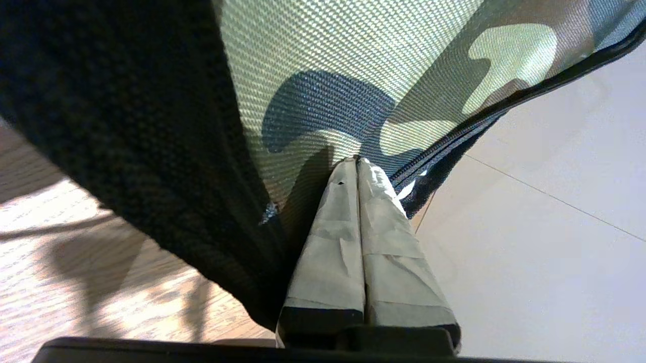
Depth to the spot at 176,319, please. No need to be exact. approx. 33 cm
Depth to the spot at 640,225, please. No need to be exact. approx. 55 cm
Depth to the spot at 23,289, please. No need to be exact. approx. 21 cm
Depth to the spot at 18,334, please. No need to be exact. approx. 22 cm
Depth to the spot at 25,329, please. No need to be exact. approx. 22 cm
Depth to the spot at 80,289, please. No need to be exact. approx. 24 cm
